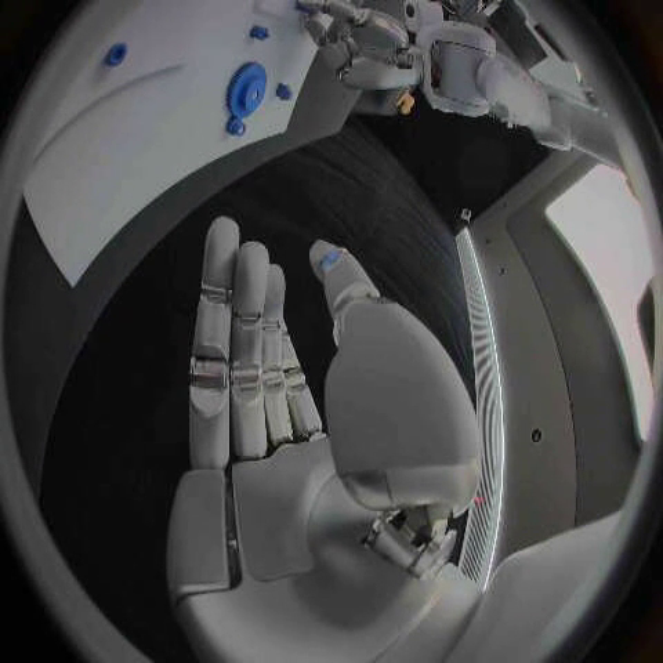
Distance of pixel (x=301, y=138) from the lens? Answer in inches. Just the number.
14.7
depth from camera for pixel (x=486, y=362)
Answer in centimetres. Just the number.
135.6
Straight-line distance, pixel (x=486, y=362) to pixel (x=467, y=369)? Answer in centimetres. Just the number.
25.2
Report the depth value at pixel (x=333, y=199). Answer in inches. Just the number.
40.8
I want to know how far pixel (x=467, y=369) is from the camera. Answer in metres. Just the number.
1.369
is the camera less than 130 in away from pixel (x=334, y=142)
yes
